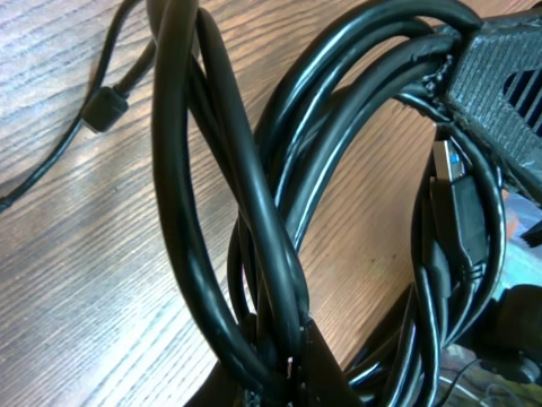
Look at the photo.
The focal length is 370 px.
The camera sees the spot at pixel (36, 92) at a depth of 215mm.
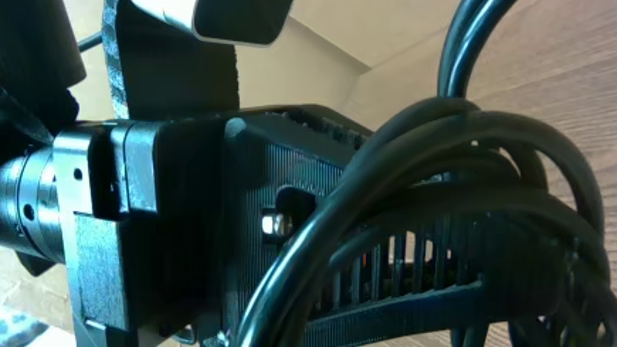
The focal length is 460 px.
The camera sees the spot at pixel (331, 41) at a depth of 961mm.
